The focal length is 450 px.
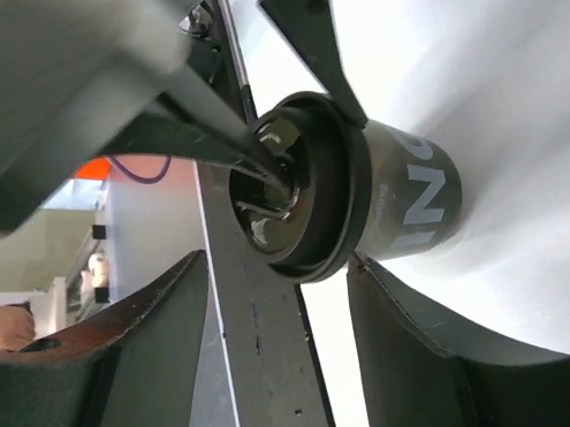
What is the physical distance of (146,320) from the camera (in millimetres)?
88

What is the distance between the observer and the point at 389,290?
106 millimetres

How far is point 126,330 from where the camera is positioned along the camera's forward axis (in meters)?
0.08

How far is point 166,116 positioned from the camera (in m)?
0.13

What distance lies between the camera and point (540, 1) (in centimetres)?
21.7

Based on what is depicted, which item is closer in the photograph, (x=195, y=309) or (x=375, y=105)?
(x=195, y=309)

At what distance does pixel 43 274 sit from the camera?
6.970 feet

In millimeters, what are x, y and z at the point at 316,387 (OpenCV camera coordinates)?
(22, 126, 327)

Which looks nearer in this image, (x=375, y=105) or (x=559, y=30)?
(x=559, y=30)

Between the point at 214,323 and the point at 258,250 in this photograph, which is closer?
the point at 258,250

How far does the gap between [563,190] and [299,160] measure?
120mm

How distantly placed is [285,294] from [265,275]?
0.03 metres

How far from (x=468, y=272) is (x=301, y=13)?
16.8 cm

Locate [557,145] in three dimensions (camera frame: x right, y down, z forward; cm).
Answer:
(12.5, -3.1, 20.6)

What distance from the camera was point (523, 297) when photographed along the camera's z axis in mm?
213

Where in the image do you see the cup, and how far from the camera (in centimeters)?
[390, 199], 20.0 centimeters

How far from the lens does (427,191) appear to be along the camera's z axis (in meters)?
0.22
